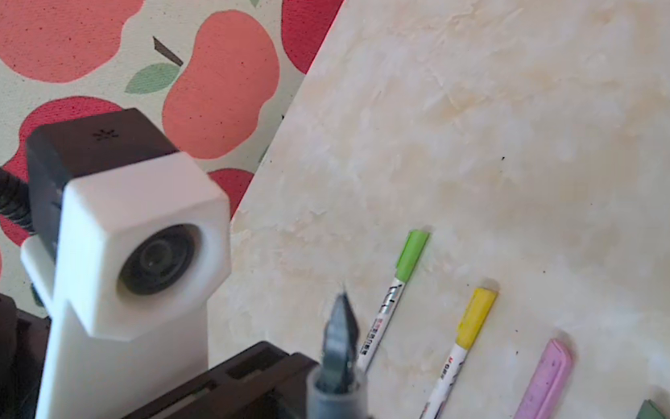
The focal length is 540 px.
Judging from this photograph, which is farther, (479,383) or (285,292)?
(285,292)

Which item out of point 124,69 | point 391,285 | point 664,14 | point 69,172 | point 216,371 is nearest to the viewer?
point 69,172

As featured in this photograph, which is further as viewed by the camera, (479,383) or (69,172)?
(479,383)

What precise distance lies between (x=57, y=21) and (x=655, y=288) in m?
0.60

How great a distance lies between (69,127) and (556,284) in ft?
1.03

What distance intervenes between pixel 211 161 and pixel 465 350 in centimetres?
44.7

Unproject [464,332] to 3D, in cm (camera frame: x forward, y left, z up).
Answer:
(38.1, -8.9, -7.7)

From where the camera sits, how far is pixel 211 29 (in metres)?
0.66

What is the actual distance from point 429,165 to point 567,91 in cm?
12.7

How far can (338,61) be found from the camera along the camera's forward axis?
631 millimetres

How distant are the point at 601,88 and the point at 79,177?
361mm

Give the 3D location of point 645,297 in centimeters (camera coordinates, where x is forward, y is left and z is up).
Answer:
(31.3, -17.6, -4.5)

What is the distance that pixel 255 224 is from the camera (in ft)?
2.11

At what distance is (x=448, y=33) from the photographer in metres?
0.51

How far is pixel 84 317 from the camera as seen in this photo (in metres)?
0.12

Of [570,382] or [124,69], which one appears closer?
[570,382]

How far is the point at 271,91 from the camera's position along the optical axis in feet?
2.40

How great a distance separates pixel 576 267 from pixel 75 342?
30.5 centimetres

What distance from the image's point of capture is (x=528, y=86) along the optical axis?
418 mm

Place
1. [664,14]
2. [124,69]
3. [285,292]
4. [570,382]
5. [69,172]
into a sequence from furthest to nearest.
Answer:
[124,69] → [285,292] → [664,14] → [570,382] → [69,172]

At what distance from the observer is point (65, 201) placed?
10.9 cm

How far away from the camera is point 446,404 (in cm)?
38.5

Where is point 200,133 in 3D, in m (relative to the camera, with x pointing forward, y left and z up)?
(0.695, 0.175, 0.095)
